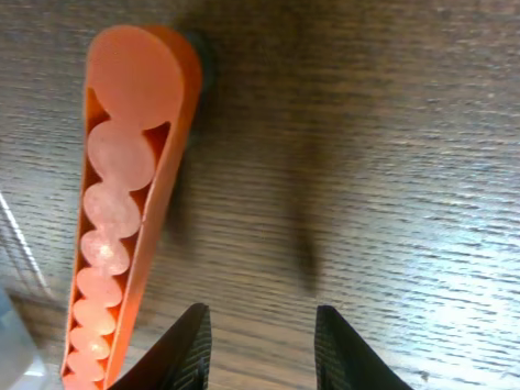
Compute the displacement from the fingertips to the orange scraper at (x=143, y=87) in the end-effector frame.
left 20 millimeters; up 61 millimeters; back 6 millimeters

